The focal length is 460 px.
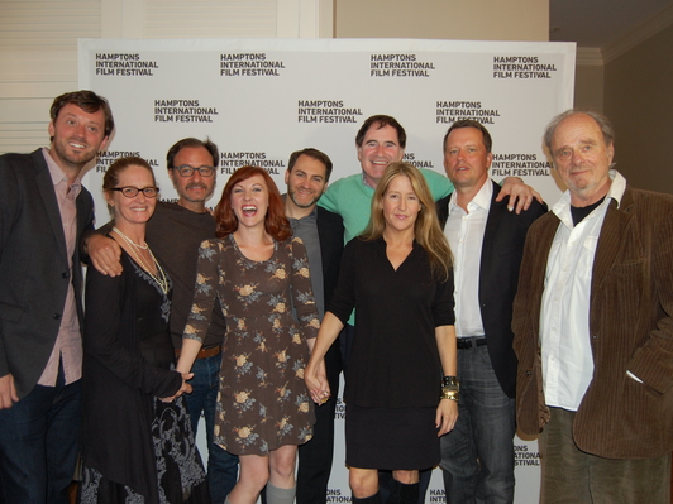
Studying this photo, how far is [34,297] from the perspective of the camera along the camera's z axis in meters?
1.94

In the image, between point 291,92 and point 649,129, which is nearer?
point 291,92

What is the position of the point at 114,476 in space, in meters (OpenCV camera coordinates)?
(-0.86, 0.87, 1.77)

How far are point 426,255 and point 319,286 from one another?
2.16 ft

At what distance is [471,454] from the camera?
2320mm

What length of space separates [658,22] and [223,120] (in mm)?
5995

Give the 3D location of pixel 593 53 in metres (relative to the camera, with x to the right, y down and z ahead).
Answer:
(4.07, -3.14, 7.25)

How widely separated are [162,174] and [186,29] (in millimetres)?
1134

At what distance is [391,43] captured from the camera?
311cm

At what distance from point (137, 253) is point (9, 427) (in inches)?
35.1

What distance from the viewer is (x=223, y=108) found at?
313cm

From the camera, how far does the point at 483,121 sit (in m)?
3.15

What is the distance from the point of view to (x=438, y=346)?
6.74 ft

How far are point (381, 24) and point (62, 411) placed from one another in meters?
3.57

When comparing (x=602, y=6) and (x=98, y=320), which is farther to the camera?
(x=602, y=6)

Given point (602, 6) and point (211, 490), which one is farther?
point (602, 6)

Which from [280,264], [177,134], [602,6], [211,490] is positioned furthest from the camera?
[602,6]

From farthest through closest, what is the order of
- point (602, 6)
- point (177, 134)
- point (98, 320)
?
point (602, 6) > point (177, 134) > point (98, 320)

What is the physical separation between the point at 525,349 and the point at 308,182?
52.2 inches

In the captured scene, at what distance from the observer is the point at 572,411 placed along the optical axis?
1882 mm

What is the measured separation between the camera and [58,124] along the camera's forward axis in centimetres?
210

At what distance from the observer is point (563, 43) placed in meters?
3.12

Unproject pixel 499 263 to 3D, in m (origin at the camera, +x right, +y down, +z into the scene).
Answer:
(0.77, 0.05, 2.16)
